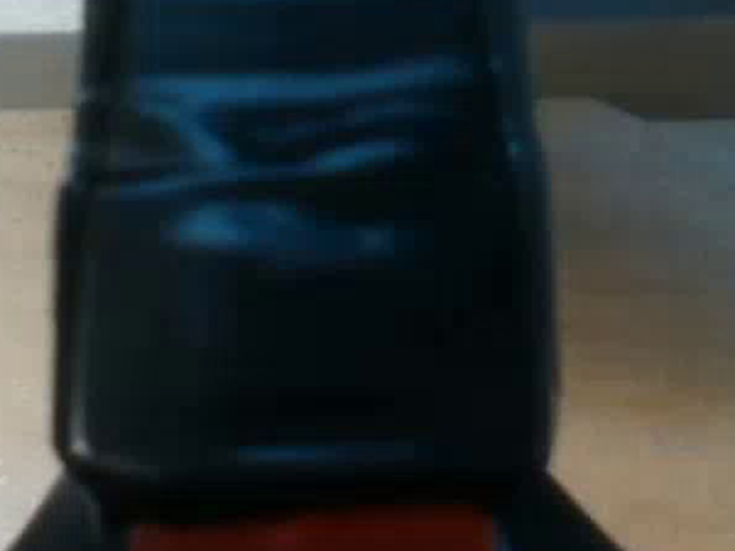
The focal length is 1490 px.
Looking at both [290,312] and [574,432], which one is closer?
[290,312]

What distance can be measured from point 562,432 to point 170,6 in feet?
0.53

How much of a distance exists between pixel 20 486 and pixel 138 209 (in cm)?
16.1

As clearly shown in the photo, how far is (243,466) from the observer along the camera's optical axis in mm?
86

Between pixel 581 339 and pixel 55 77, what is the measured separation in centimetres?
9.2

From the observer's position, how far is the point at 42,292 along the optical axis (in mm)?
238

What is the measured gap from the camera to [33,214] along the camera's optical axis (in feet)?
0.78

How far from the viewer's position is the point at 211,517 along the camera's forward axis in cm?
8.6

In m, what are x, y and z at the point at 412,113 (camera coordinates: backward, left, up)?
(-0.091, -0.003, 0.010)

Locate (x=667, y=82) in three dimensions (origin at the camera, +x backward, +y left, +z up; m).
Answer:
(-0.210, -0.041, 0.027)

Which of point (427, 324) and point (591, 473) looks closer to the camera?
point (427, 324)

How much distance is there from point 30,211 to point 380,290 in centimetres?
15.9

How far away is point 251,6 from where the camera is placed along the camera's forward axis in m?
0.09

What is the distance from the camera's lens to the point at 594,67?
204mm

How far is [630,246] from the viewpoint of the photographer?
0.24m

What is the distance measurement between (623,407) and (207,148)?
0.16 m

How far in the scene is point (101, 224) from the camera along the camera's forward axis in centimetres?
8.7

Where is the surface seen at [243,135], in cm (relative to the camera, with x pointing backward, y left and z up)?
(-8.9, 0.7, 0.8)

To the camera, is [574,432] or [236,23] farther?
[574,432]

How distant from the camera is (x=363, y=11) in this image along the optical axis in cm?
9.1
